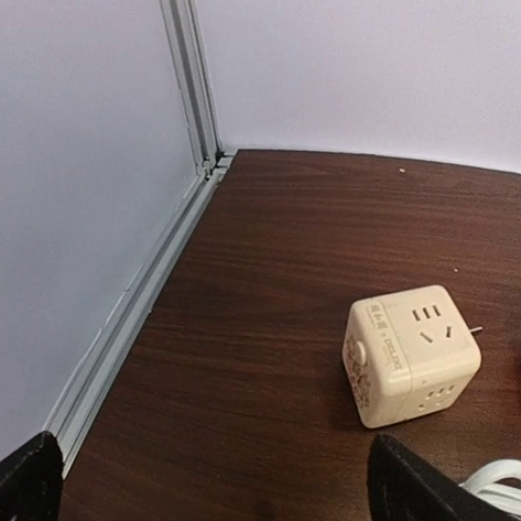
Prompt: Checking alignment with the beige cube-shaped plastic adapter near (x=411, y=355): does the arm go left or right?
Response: The side of the gripper that the beige cube-shaped plastic adapter near (x=411, y=355) is on is the right.

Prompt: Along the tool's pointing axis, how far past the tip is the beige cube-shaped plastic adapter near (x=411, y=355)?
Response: Ignoring sideways offset, the beige cube-shaped plastic adapter near (x=411, y=355) is ahead of the fingertips along the tool axis by 61 millimetres.

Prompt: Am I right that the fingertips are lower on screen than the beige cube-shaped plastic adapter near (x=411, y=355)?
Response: Yes.

